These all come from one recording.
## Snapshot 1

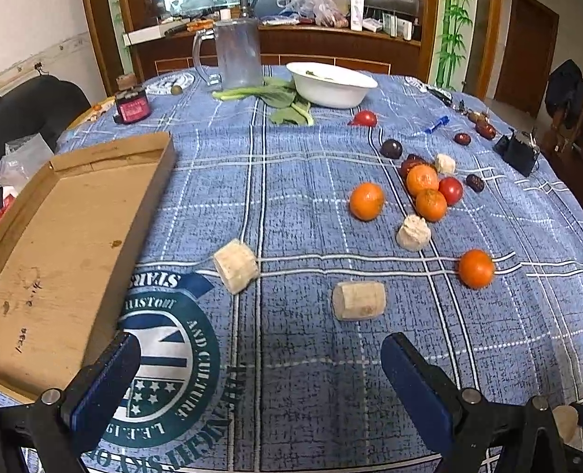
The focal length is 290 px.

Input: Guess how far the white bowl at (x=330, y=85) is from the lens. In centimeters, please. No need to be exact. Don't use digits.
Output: thirty-eight centimetres
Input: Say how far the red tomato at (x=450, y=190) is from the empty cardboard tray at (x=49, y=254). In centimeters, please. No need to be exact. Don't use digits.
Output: forty-two centimetres
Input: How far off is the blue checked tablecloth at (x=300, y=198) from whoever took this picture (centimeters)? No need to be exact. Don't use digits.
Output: twenty-seven centimetres
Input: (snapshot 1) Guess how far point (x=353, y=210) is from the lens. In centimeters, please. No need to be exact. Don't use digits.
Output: twenty-five centimetres
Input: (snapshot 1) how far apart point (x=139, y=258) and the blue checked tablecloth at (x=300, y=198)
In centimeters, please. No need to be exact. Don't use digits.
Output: sixteen centimetres
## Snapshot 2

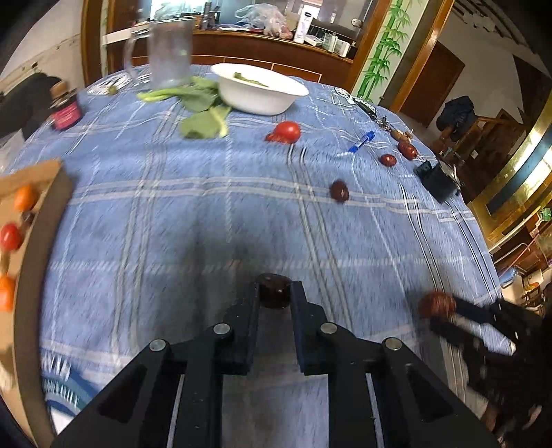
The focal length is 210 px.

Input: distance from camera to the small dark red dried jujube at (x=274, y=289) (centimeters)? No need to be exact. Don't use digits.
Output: twelve centimetres
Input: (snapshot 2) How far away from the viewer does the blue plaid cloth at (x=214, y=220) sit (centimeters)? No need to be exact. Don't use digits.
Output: seventeen centimetres
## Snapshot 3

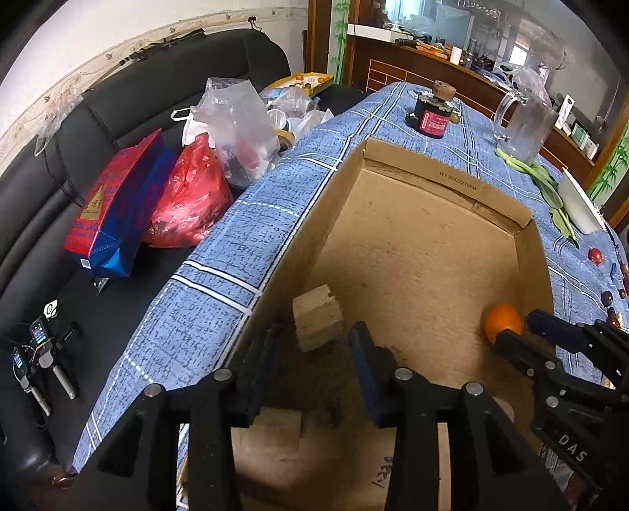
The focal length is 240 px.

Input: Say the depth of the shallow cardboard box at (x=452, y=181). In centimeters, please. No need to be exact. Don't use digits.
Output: twenty centimetres
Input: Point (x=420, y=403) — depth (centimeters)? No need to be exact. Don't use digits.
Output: six centimetres
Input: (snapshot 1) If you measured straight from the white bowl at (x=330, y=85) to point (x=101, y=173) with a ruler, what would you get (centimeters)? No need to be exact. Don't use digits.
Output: thirty-four centimetres
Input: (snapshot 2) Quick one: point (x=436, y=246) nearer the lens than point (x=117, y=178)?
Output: no
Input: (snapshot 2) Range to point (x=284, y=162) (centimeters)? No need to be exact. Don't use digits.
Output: twenty-three centimetres
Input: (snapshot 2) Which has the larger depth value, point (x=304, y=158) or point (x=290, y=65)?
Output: point (x=290, y=65)
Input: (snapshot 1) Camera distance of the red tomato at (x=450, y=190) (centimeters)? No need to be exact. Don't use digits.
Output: twenty-six centimetres
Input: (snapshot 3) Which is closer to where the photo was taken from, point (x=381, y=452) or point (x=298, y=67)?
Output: point (x=381, y=452)
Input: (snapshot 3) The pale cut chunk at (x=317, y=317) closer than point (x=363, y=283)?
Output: yes
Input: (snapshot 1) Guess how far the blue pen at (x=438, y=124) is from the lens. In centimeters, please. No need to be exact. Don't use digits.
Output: forty-two centimetres
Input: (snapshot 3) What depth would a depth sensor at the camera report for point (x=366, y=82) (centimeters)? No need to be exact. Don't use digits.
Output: eighty-nine centimetres
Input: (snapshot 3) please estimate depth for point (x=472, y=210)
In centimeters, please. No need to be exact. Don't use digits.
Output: twenty-one centimetres
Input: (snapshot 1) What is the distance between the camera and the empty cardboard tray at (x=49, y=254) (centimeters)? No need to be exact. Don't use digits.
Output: twenty-one centimetres
